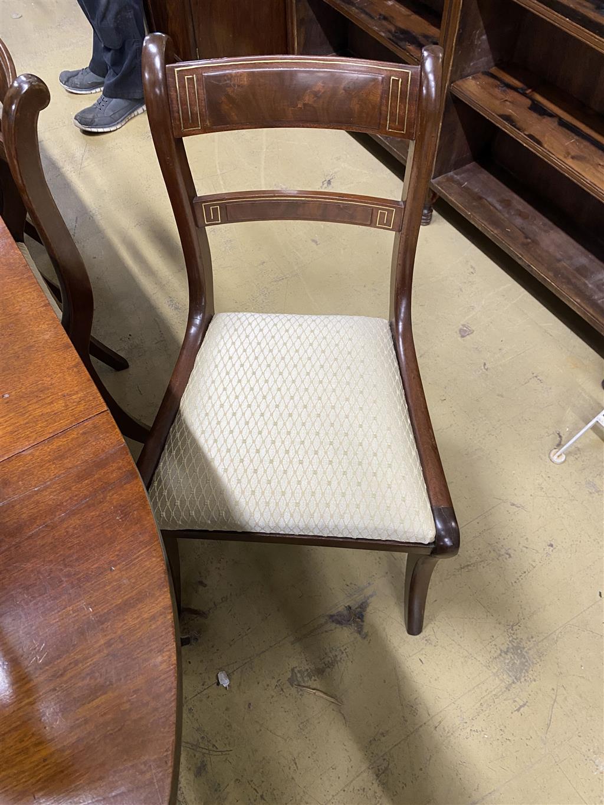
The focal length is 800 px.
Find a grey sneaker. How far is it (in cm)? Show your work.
Position in the image: (108, 114)
Edge pixels: (74, 122), (144, 104)
Size in the image = sqrt((144 - 74)^2 + (122 - 104)^2) = 72 px
Physical size ≈ 25.0 cm
Depth = focal length * physical size / size in the image = 800 * 25.0 / 72 = 277.8 cm
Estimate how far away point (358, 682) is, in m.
1.575
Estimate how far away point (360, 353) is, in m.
1.420
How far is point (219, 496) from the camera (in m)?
1.275
